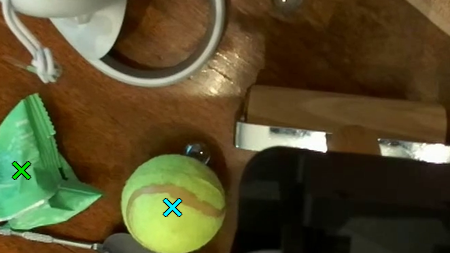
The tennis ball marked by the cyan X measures 6.2 centimeters across.
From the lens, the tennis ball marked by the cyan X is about 28.9 centimeters away.
